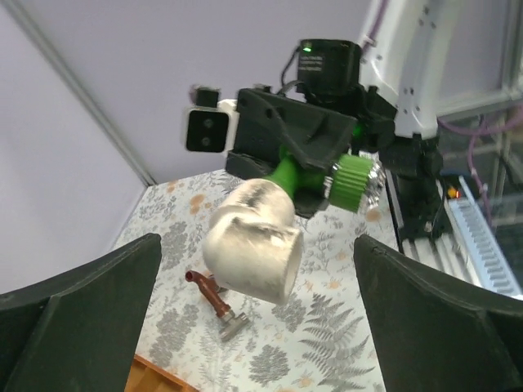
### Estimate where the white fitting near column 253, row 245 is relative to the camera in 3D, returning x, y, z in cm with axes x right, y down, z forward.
(-0.4, 1.8, 12.7)

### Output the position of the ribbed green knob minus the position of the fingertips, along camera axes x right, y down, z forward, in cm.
(6.1, -3.7, 5.4)

